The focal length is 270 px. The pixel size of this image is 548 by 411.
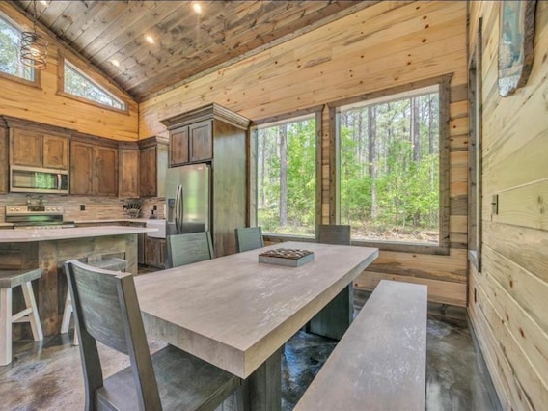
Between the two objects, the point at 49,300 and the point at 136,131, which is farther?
the point at 136,131

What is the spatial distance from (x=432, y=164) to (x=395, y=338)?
7.16 ft

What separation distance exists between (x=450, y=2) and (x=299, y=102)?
1.87 metres

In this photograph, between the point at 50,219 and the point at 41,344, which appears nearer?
the point at 41,344

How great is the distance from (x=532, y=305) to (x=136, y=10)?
5497mm

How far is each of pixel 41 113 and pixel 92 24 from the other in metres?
1.85

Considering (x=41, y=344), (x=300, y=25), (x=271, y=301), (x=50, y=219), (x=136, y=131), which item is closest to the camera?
(x=271, y=301)

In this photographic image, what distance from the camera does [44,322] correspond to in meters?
2.35

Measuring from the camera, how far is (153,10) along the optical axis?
13.1 ft

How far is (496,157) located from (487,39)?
2.83 feet

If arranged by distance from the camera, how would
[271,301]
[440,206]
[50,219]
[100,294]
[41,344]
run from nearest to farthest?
[100,294], [271,301], [41,344], [440,206], [50,219]

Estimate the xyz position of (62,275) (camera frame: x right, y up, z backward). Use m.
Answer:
(-1.94, -0.64, -2.43)

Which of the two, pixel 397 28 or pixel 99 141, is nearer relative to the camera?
pixel 397 28

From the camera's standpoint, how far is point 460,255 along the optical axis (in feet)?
8.86

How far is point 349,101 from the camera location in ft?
10.9

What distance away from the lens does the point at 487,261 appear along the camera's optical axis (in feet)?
5.86

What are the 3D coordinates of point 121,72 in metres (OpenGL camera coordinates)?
(-3.23, 2.80, -5.62)

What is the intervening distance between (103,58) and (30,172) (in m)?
2.65

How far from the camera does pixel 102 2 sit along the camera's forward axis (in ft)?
13.6

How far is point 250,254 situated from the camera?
7.02 ft

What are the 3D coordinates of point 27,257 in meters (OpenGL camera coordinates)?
(-2.11, -0.44, -2.27)

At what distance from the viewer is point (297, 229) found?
12.6 ft

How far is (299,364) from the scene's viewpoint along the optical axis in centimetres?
199
